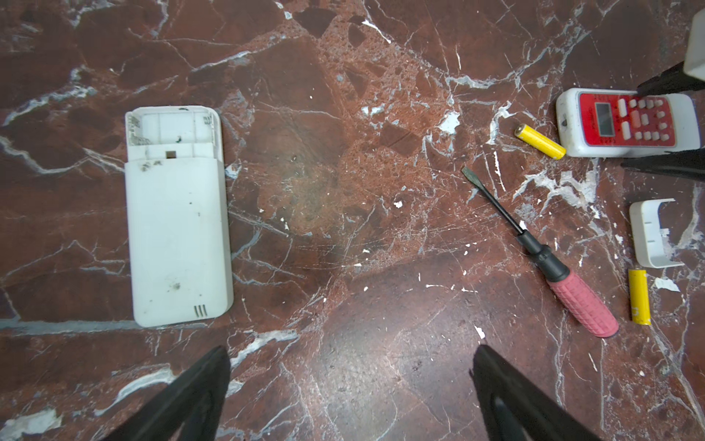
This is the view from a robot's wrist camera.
Q: So how far away from us is the spot at pixel (270, 155) in this picture? Use centimetres. Answer in a sentence.
A: The spot at pixel (270, 155) sits about 18.1 cm away.
Q: How much farther than the spot at pixel (187, 298) is the spot at pixel (514, 283) from the camera? Use centimetres. Tell me briefly.
A: Around 5.2 cm, I think.
Q: The spot at pixel (385, 419) is less than 9 cm from camera, true?
A: Nope
Q: Calculate the distance from the spot at pixel (572, 18) to the spot at pixel (270, 155). Use centimetres. Tell me briefly.
A: roughly 30.3 cm
Q: Find how much deeper the spot at pixel (572, 18) is than the spot at pixel (309, 402) in this image. Use centimetres. Tell me briefly.
A: Approximately 6.0 cm.
